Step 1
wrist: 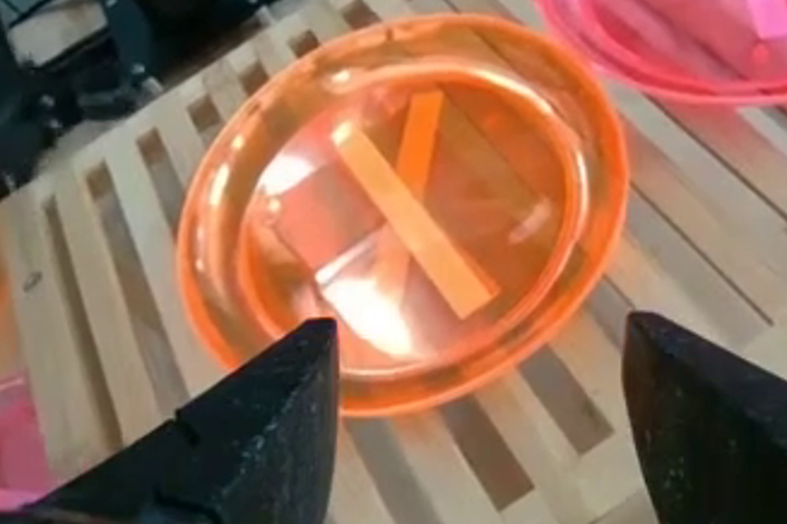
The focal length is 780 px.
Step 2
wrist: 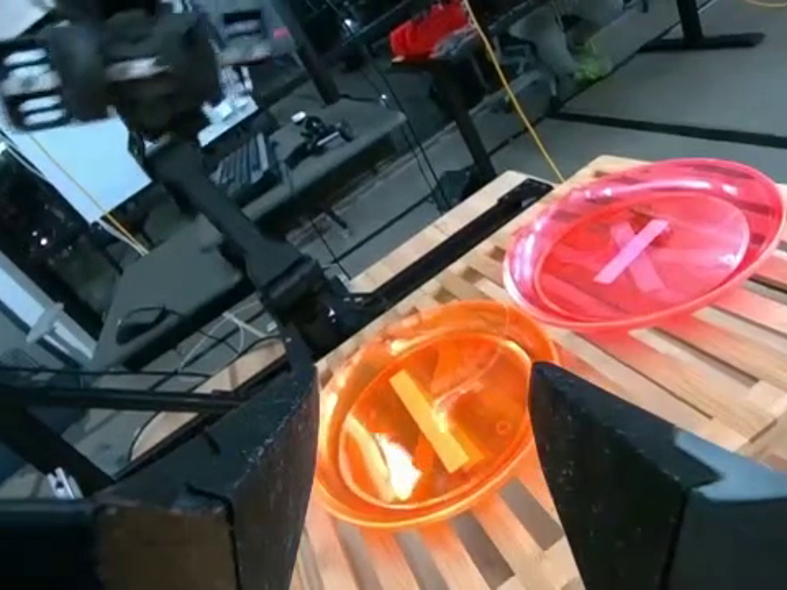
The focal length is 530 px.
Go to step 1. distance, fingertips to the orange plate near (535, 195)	15.8 centimeters.
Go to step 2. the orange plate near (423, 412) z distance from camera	31.5 centimeters.
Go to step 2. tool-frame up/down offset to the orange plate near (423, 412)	Down by 12.0 centimeters.
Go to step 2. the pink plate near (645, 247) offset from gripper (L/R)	Right by 15.5 centimeters.
